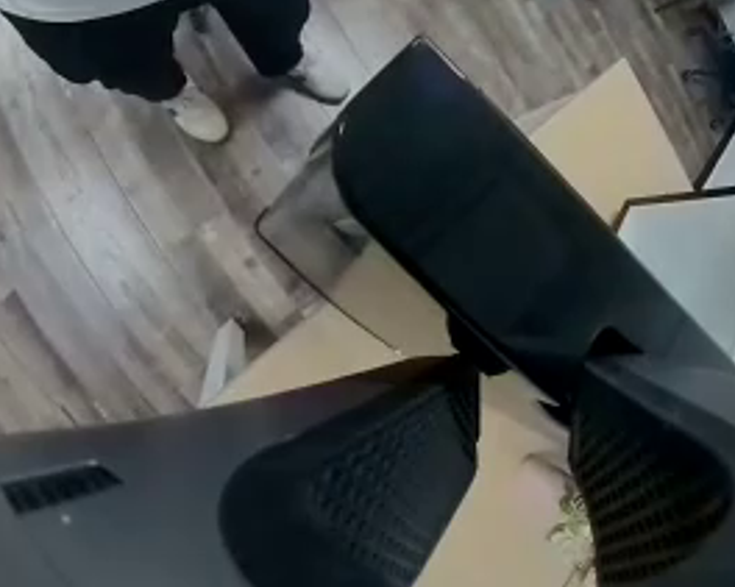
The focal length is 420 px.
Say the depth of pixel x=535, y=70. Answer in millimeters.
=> Pixel x=535, y=70 sits about 1395 millimeters away.
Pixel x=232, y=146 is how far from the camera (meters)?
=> The depth is 1.179 meters.
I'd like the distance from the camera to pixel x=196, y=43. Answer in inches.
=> 43.4 inches, roughly.
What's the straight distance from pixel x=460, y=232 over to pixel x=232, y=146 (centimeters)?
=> 121.8 centimeters
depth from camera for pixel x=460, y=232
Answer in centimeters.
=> Looks like 9.6 centimeters.
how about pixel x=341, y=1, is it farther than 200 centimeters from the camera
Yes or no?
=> no
